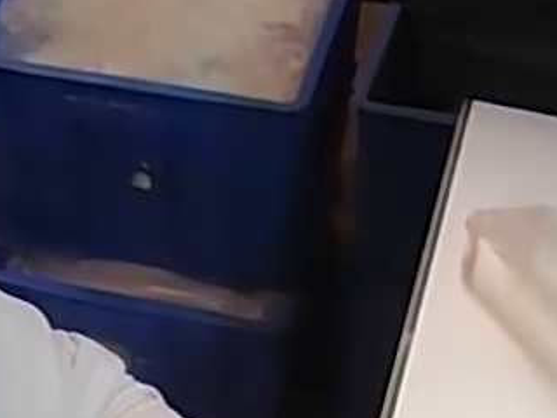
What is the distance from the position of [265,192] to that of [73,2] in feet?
1.19

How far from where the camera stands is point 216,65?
114.4 cm

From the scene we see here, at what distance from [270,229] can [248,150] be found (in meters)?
0.09

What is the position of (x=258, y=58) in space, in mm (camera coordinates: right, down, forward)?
(-22, -166, 1136)

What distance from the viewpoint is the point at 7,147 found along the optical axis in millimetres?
1133

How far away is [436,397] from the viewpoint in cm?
41.2

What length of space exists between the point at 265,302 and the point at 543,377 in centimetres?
77.2

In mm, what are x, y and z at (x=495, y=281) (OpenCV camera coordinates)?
(87, 29, 427)

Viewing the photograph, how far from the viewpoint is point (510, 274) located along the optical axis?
1.389ft

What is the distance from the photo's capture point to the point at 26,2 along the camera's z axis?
1.15 meters

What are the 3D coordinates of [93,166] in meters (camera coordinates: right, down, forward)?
(-0.200, -0.046, 1.099)

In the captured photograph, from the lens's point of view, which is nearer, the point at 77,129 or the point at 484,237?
the point at 484,237

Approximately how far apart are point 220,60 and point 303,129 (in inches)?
8.29

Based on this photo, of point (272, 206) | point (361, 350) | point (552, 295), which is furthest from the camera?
point (361, 350)

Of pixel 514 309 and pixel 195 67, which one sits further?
pixel 195 67

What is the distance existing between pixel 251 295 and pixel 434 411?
0.76 meters

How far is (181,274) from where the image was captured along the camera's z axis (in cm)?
118.1

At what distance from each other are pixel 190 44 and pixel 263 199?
0.24 meters

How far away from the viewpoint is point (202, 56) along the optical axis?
1.15 m

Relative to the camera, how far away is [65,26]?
1147 millimetres

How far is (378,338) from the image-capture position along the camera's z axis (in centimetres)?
110.1

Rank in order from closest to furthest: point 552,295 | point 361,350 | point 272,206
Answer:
point 552,295
point 272,206
point 361,350

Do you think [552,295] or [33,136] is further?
[33,136]
